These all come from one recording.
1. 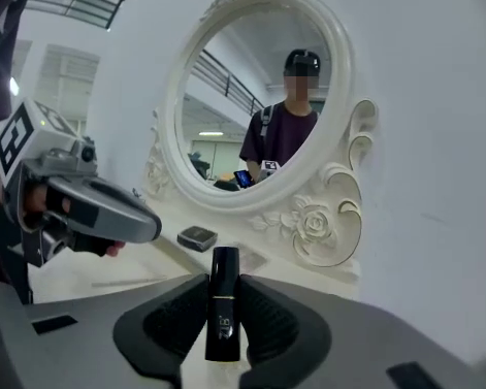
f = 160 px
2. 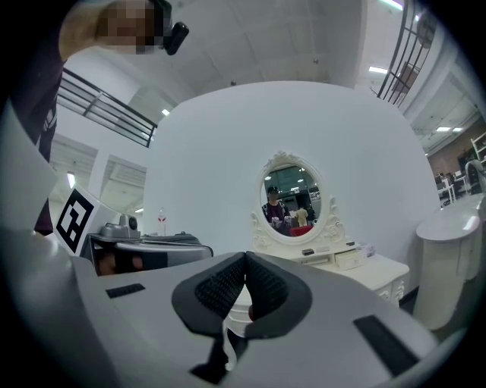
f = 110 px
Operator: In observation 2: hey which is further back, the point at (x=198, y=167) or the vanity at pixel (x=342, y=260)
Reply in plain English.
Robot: Of the point at (x=198, y=167) and the vanity at pixel (x=342, y=260), the camera is farther from the point at (x=198, y=167).
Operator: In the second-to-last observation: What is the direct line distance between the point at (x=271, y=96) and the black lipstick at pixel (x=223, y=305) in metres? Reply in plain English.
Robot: Measured point to point, the point at (x=271, y=96) and the black lipstick at pixel (x=223, y=305) are 5.830 metres apart.
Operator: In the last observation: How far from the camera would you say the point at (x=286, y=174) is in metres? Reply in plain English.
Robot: The point at (x=286, y=174) has a depth from the camera of 0.892 metres.
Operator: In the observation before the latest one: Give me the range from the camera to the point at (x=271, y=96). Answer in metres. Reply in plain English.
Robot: The scene depth at the point at (x=271, y=96) is 4.763 metres.
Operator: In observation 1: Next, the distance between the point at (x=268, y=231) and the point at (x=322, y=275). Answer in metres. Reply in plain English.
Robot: Measured point to point, the point at (x=268, y=231) and the point at (x=322, y=275) are 0.138 metres apart.
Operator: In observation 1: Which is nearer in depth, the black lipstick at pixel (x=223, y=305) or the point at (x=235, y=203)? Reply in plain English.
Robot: When the black lipstick at pixel (x=223, y=305) and the point at (x=235, y=203) are compared by distance to the camera, the closer is the black lipstick at pixel (x=223, y=305).
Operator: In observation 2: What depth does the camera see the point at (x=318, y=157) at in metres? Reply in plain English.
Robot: Seen from the camera, the point at (x=318, y=157) lies at a depth of 0.779 metres.
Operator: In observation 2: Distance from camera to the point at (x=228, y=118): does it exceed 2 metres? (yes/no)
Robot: no
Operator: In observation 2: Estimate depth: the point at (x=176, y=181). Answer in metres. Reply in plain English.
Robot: From where the picture was taken, the point at (x=176, y=181) is about 1.360 metres away.
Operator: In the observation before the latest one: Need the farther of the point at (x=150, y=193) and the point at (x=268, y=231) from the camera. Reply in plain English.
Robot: Between the point at (x=150, y=193) and the point at (x=268, y=231), the greater distance from the camera belongs to the point at (x=150, y=193).
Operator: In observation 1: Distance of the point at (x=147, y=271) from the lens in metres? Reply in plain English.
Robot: From the lens, the point at (x=147, y=271) is about 0.293 metres away.
